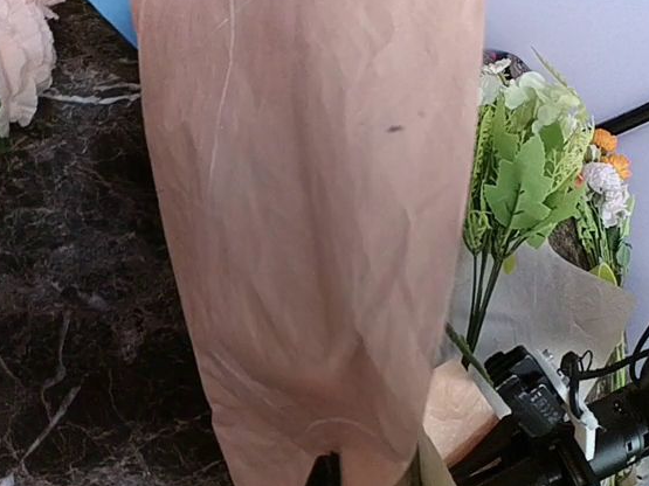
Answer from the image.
(1) Pixel (598, 363) vs pixel (642, 423): is the first one farther from the camera?
Solution: yes
(2) Is distance camera to pixel (533, 366) smaller than 90 millimeters?
Solution: no
(3) Which one is deeper in the image, pixel (8, 339) or pixel (183, 384)?
Solution: pixel (183, 384)
(4) depth of pixel (501, 120)
Solution: about 239 millimeters
